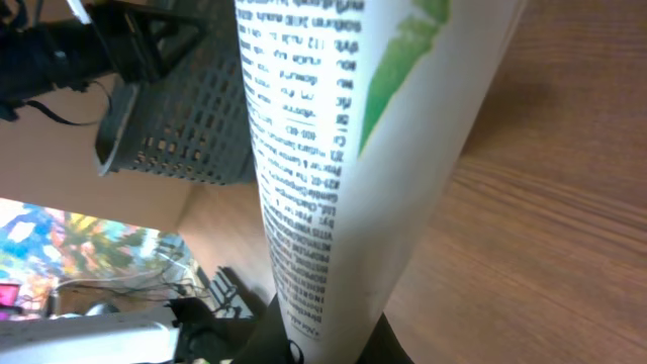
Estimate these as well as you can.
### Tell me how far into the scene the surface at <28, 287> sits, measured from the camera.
roughly 199.0 cm

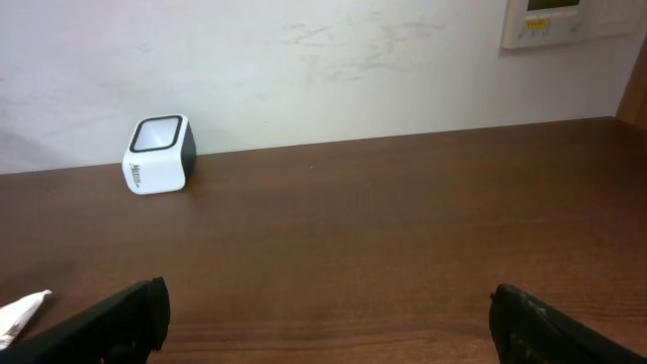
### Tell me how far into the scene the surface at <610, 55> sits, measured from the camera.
roughly 55.4 cm

